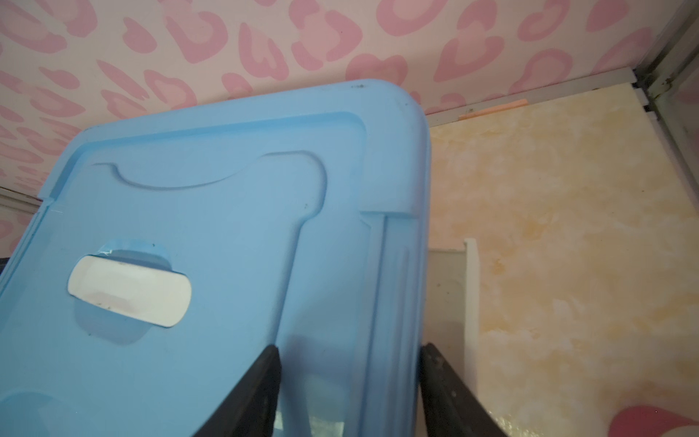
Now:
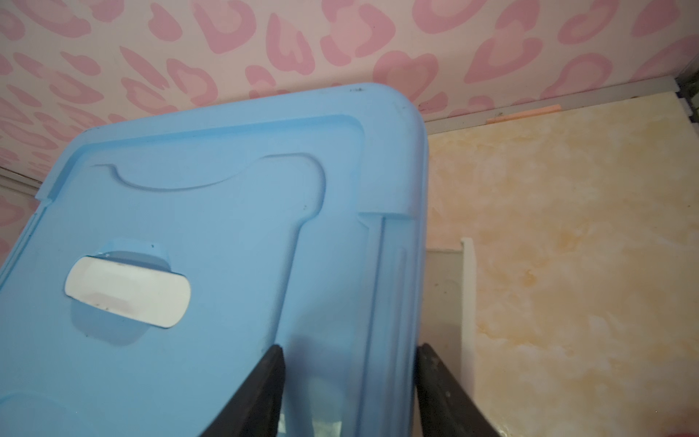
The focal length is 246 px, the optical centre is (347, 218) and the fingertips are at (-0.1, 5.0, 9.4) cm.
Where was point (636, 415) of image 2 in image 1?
[595, 391]
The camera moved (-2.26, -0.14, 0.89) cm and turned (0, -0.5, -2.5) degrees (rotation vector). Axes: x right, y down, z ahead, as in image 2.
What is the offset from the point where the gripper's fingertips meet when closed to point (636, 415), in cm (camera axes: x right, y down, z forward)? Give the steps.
In image 1: (595, 391)
Lens distortion: small
Without the rotation = (595, 391) rotated by (0, 0.5, 2.5) degrees = (591, 403)
Disparity in x = 591 - 636 = -45 px
Pixels from centre = 591 - 347 = 244 px
Depth = (focal length × move right - pixels from centre × move ahead) / disparity = (246 × (-2.26) - 244 × 0.89) / (-45) = (-555.96 - 217.16) / (-45) = -773.12 / (-45) = 17.2 cm
Right of the camera ≈ 20.4 cm
Down from the camera ≈ 13.0 cm
From the fingertips = (right, down, depth) - fingertips = (20.4, 13.0, 17.2) - (-0.1, 5.0, 9.4) = (20.5, 8.0, 7.8) cm
Between the fingers? no
